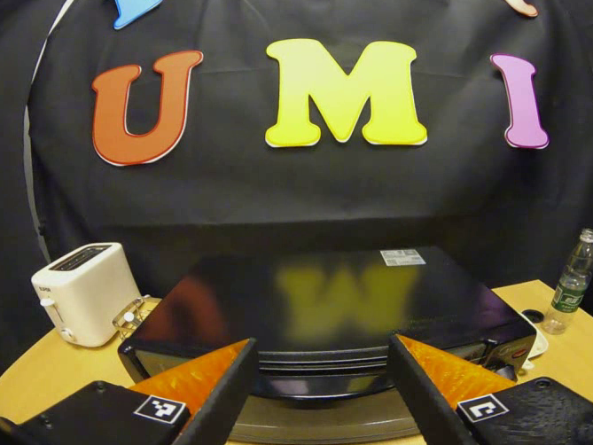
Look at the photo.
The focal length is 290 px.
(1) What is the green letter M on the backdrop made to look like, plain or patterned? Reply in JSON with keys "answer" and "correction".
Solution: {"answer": "plain", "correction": "The letter M is yellow, not green."}
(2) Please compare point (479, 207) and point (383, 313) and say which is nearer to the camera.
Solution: point (383, 313)
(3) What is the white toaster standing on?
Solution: The wooden table.
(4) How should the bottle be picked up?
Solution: Grip its body gently, keeping it upright.
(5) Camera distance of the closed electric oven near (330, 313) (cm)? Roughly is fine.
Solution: 20 cm
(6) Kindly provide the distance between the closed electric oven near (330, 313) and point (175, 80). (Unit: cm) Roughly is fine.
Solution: 56 cm
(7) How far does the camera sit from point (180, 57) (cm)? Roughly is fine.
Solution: 46 cm
